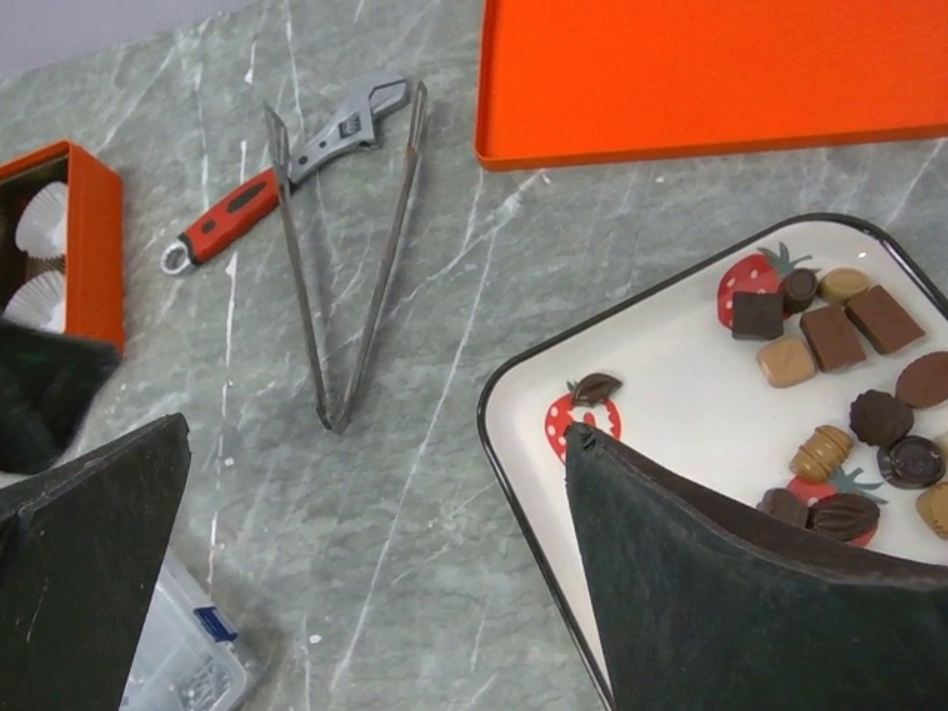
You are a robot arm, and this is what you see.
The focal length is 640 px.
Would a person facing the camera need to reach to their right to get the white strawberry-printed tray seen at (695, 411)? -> no
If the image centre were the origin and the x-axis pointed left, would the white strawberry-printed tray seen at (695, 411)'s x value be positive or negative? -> negative
